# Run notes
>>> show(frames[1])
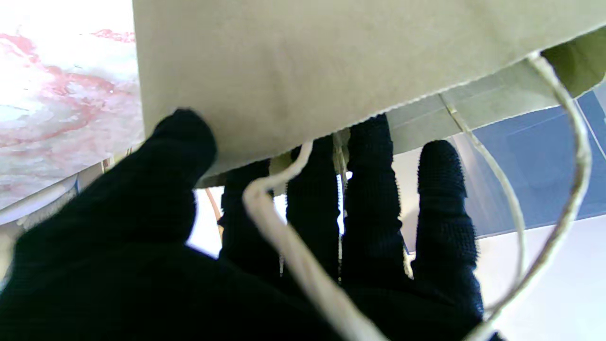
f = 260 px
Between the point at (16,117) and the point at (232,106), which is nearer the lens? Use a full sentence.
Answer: Between the point at (232,106) and the point at (16,117), the one more in the foreground is the point at (232,106).
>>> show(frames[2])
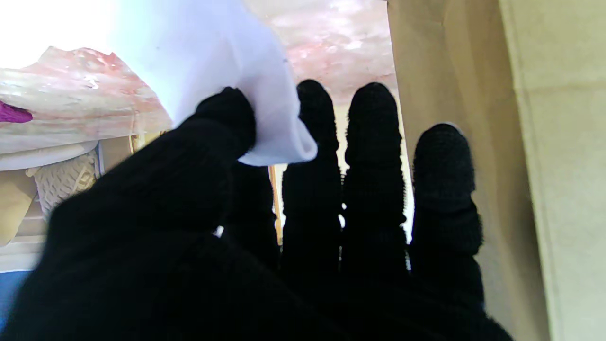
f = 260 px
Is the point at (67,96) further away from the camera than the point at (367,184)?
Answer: yes
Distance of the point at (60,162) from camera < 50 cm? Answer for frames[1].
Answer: no
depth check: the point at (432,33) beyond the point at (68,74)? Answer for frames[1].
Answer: no
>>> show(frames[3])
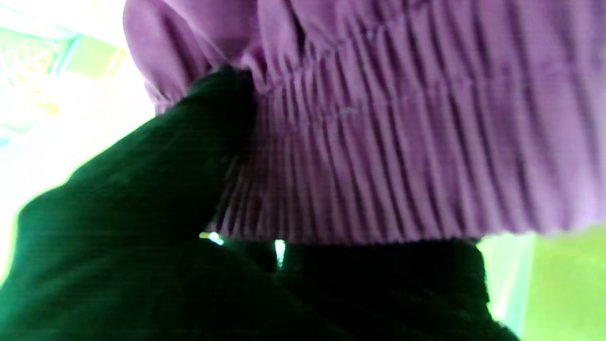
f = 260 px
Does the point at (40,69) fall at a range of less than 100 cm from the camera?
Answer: yes
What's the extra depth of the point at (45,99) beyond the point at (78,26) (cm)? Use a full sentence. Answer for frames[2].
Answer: Measured from the camera, the point at (45,99) sits behind the point at (78,26) by 14.1 cm.
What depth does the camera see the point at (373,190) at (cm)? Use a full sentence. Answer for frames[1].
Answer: Along the camera's viewing axis, the point at (373,190) is 10.3 cm out.
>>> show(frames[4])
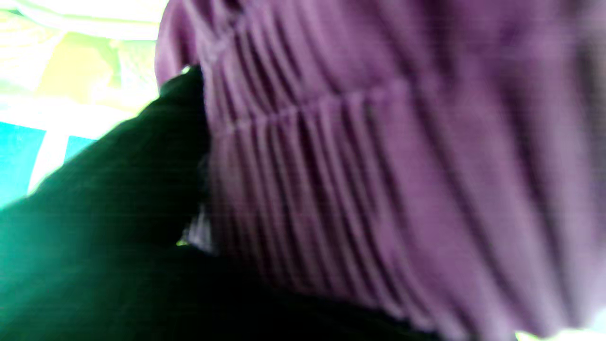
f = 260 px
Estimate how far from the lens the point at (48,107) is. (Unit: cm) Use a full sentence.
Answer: From the look of it, the point at (48,107) is 57.2 cm from the camera.
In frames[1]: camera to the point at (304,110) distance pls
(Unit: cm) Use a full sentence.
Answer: The range from the camera to the point at (304,110) is 9.9 cm.
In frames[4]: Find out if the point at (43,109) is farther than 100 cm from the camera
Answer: no
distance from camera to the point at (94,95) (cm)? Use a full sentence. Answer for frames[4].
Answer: The distance between the camera and the point at (94,95) comes out to 58.2 cm.
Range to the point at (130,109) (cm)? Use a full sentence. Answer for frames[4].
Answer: The point at (130,109) lies at roughly 58.9 cm from the camera.
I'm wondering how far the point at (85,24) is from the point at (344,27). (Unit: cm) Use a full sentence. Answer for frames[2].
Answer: Between the point at (344,27) and the point at (85,24), the distance is 20.6 cm.
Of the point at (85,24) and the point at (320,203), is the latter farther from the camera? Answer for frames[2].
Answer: no
